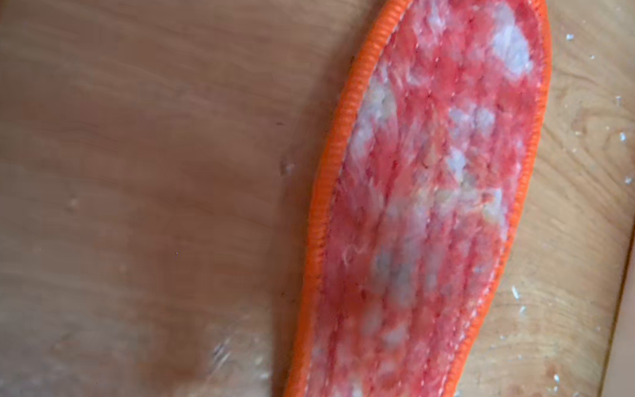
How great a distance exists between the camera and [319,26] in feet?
0.38

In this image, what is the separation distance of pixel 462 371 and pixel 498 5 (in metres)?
0.12

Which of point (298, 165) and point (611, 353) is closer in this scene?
point (298, 165)

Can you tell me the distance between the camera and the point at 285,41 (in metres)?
0.11

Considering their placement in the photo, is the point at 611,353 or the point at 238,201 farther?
the point at 611,353

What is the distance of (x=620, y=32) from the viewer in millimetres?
152

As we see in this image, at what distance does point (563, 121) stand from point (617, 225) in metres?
0.05

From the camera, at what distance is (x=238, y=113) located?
0.11 m

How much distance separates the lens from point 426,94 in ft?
0.40

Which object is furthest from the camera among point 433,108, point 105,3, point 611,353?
point 611,353

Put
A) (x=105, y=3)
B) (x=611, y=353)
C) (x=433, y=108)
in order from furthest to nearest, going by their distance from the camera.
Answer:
1. (x=611, y=353)
2. (x=433, y=108)
3. (x=105, y=3)

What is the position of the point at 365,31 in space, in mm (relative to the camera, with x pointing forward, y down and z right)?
(120, -47, 15)

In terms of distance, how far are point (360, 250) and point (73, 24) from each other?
8.6 centimetres

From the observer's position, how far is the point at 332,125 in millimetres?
117

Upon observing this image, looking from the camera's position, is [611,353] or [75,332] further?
[611,353]

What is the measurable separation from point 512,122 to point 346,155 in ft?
0.20

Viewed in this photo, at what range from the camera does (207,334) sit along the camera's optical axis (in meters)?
0.11

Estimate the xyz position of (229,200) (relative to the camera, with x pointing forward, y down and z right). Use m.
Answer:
(0.111, 0.000, -0.022)

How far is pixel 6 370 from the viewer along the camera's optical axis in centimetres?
10.0

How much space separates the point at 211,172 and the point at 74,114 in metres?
0.03

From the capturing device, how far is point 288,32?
11.3 centimetres

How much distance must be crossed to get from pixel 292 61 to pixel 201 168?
0.04 metres

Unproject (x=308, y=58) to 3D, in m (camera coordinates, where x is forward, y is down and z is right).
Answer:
(0.115, -0.037, -0.002)
